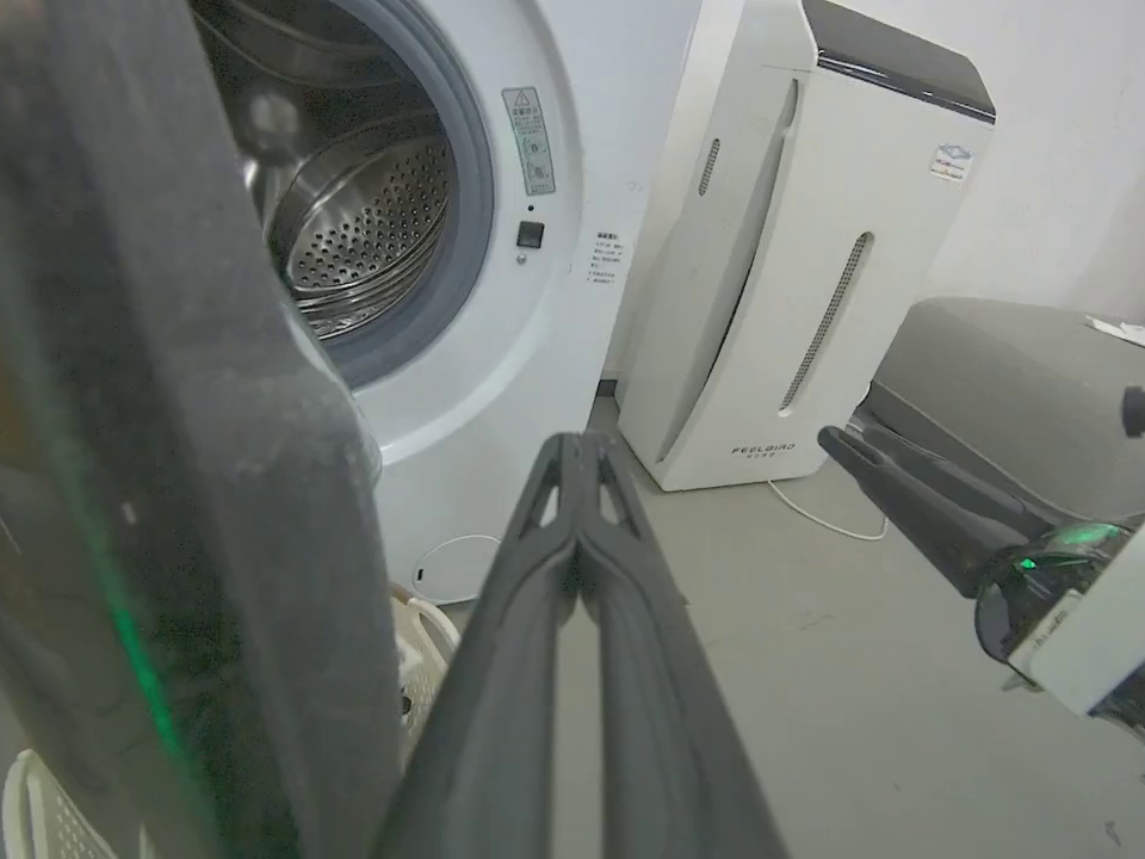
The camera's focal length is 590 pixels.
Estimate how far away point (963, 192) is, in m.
0.796
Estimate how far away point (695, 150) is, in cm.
101.3
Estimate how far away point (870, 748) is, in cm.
71.0
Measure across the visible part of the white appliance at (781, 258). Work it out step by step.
Actual size ≈ 38.7 cm
Endpoints: (677, 220), (908, 305)
Size in pixels = √((908 − 677)² + (305 − 220)²) = 246 px
